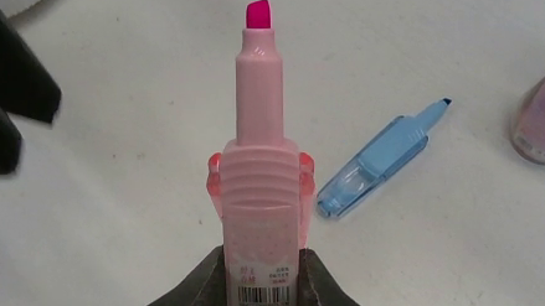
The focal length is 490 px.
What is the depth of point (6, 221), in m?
0.325
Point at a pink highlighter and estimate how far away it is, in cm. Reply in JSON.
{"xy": [262, 187], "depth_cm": 11.4}
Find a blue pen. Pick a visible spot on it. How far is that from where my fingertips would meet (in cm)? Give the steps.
Where the fingertips would meet: pixel (264, 260), depth ≈ 14.9 cm
Blue pen: pixel (400, 143), depth ≈ 30.9 cm
Ahead = object depth - fingertip depth = 30.9 - 14.9 = 16.0 cm
Right of the fingertips ≈ 7.9 cm
Down from the fingertips ≈ -5.7 cm
Total distance = √(ahead² + right² + down²) = √(16.0² + 7.9² + (-5.7)²) = 18.7 cm
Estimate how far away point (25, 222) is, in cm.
32.4
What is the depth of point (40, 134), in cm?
34.8
